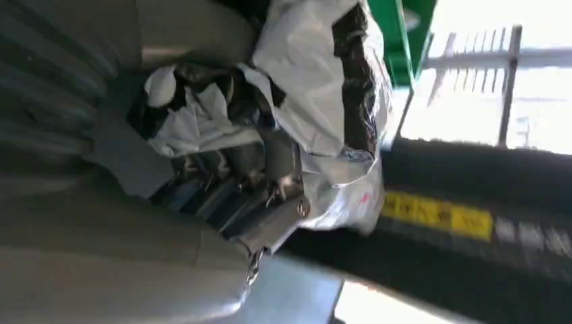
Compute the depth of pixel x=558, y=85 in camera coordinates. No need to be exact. Approx. 212 cm.
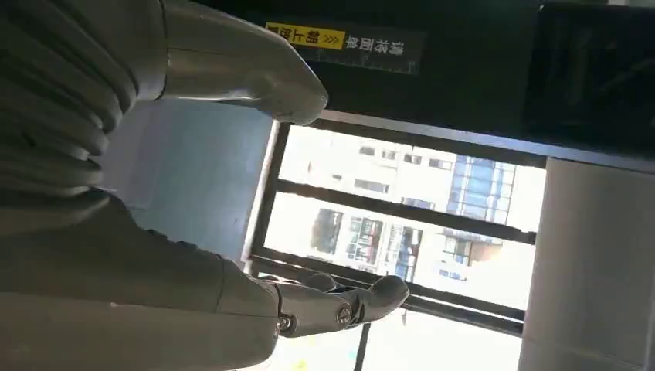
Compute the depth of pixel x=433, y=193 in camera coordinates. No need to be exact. Approx. 249 cm.
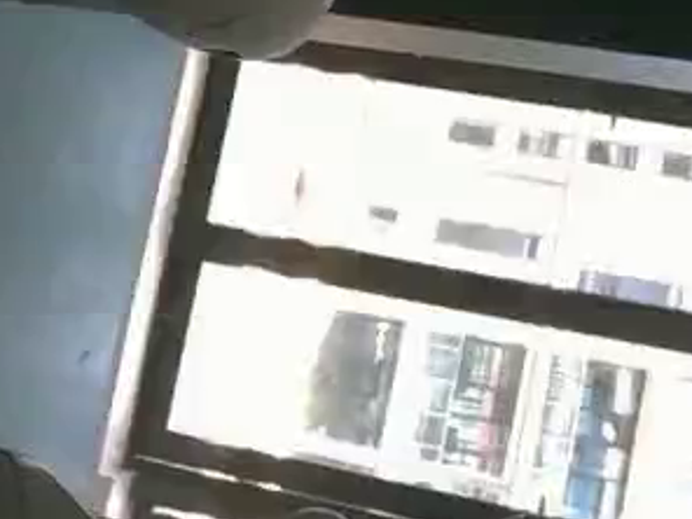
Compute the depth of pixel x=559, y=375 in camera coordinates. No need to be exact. Approx. 248 cm.
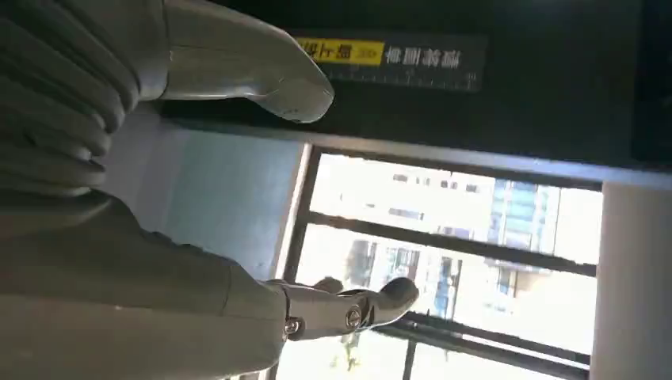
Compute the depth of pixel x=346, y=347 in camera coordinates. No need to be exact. Approx. 221 cm.
